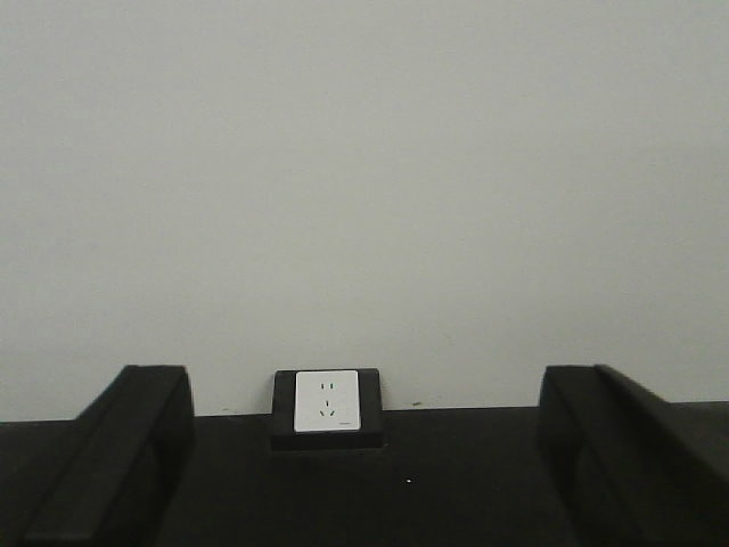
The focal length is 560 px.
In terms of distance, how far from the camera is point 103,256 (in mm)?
735

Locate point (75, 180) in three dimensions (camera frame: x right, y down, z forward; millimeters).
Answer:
(-357, -94, 704)

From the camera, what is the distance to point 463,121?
716 millimetres

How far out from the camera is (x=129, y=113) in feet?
2.250

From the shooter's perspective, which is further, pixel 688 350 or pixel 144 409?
pixel 688 350

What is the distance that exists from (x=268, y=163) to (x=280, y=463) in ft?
1.226

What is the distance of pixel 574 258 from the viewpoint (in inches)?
30.65

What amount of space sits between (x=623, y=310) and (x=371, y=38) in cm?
51.3

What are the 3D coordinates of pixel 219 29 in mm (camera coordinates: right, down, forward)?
(-169, -268, 666)

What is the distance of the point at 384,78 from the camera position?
69.4cm

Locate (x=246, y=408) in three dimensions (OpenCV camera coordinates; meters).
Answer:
(-0.168, 0.221, 0.815)

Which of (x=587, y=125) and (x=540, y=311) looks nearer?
(x=587, y=125)

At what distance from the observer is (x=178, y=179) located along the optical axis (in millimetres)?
713

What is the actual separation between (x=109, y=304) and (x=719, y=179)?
32.68 inches

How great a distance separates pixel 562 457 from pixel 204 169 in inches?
26.31

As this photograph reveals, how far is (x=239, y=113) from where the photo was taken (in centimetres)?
69.5

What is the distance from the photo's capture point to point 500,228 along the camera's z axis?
0.760m

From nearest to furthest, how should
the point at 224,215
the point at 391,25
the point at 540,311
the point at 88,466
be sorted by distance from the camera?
the point at 88,466 → the point at 391,25 → the point at 224,215 → the point at 540,311

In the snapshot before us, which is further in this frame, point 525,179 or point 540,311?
point 540,311

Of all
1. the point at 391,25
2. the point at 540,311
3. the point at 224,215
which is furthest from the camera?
the point at 540,311

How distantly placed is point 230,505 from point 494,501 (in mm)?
292

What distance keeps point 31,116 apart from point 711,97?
84.4 centimetres

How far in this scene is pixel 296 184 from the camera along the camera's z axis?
72.4 centimetres
